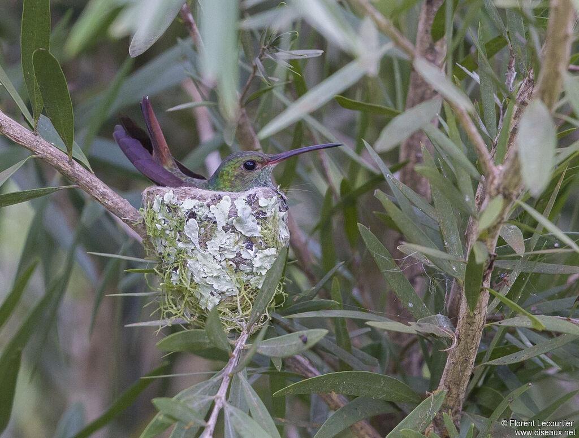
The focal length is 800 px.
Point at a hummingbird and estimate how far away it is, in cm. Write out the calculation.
Pixel: (178, 174)
Endpoints: (115, 140), (340, 145)
Size in pixels = sqrt((340 - 115)^2 + (145 - 140)^2) = 225 px
Actual size ≈ 6.9 cm
Depth = focal length * actual size / size in pixels = 800 * 6.9 / 225 = 24.5 cm
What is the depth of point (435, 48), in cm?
23.5
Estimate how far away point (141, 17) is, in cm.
12.7
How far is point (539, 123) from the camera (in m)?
0.137
